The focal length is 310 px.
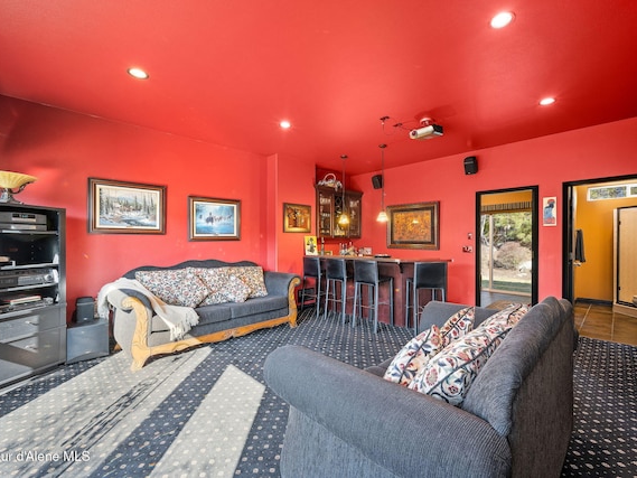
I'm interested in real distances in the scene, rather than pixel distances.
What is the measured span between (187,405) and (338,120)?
3171mm

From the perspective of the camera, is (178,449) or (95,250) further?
(95,250)

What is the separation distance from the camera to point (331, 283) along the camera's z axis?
5.26 meters

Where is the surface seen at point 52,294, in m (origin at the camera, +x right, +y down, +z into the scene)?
(-2.60, 0.55, 3.17)

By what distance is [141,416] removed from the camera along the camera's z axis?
222 centimetres

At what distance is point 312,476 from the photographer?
53.1 inches

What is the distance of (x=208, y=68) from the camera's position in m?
2.58

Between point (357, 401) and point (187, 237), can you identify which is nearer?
point (357, 401)

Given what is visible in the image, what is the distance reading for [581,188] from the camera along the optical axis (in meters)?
5.80

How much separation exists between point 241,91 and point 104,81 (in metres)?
1.16

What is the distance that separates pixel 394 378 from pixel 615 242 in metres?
6.42

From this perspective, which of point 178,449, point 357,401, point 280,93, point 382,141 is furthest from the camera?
point 382,141

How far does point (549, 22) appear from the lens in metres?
1.92

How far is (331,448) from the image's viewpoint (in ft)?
4.10

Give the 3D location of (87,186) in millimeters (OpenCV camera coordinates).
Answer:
(-2596, -596, 3636)

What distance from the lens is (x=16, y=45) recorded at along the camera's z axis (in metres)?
2.32

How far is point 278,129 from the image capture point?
3.94 metres

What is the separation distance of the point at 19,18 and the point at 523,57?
11.4 feet

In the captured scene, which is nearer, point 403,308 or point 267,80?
point 267,80

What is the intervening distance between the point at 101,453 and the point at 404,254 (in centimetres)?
499

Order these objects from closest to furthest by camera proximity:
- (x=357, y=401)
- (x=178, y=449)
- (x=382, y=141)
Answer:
1. (x=357, y=401)
2. (x=178, y=449)
3. (x=382, y=141)

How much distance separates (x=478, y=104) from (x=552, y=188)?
187 centimetres

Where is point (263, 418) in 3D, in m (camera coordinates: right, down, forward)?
(-0.38, 1.24, 2.17)
